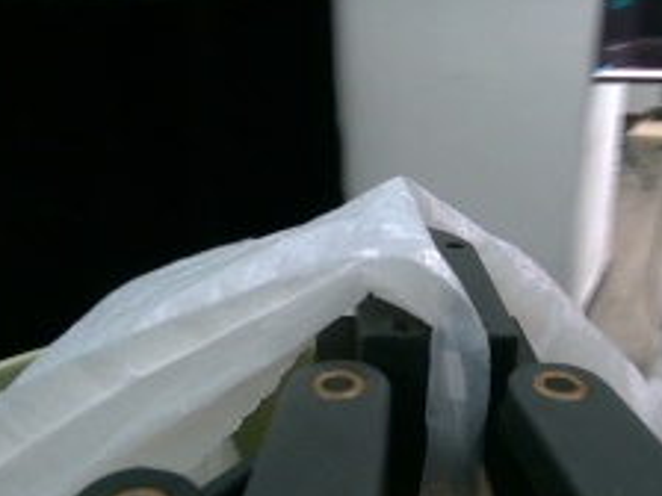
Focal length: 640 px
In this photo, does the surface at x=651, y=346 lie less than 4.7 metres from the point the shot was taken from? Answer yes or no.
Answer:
Yes
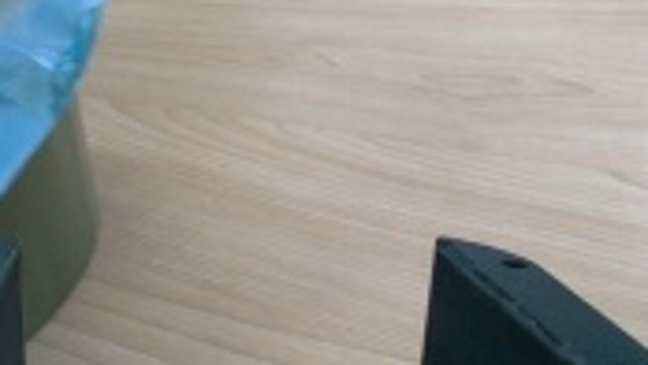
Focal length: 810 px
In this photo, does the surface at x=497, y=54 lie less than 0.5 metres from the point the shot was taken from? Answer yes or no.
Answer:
Yes
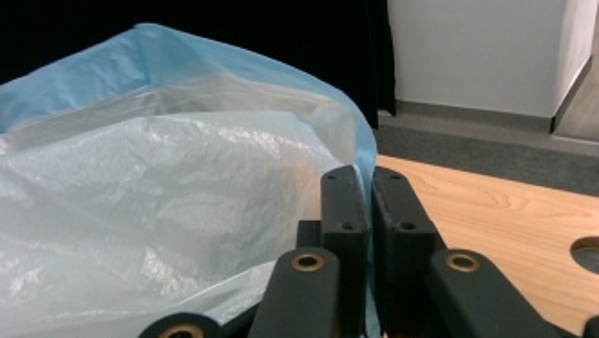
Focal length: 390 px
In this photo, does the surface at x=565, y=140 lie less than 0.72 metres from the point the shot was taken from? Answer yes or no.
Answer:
No
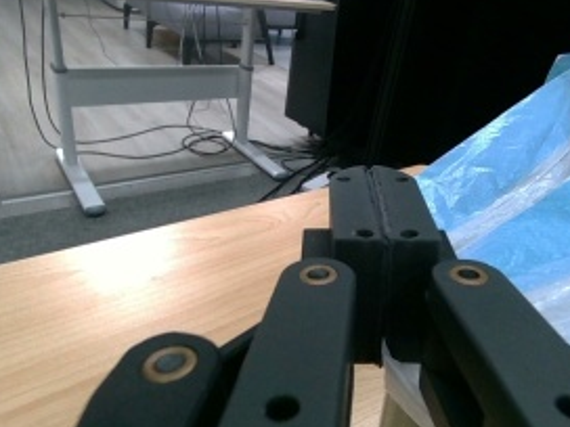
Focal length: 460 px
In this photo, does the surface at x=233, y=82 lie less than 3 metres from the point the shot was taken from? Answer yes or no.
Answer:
Yes
